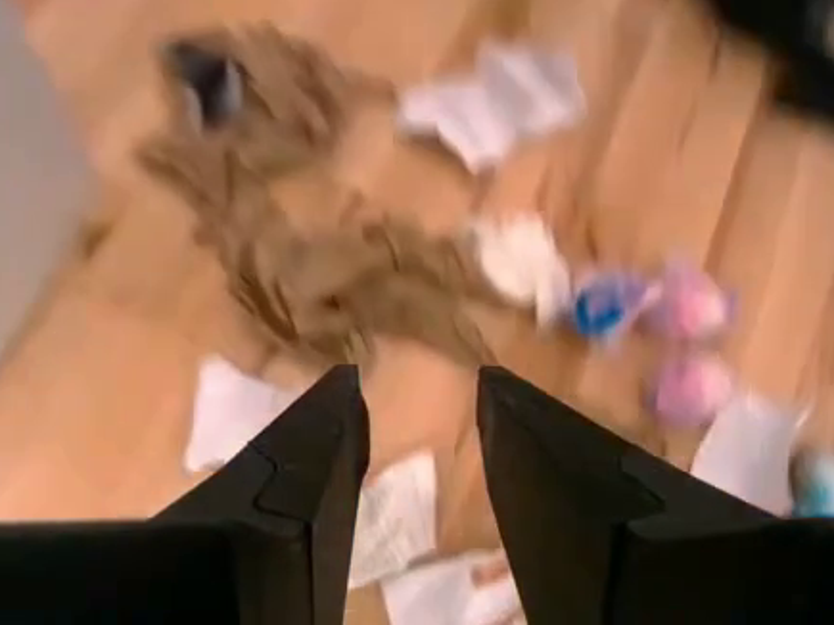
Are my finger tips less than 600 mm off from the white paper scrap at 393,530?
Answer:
Yes
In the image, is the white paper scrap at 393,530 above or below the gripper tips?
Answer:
Below
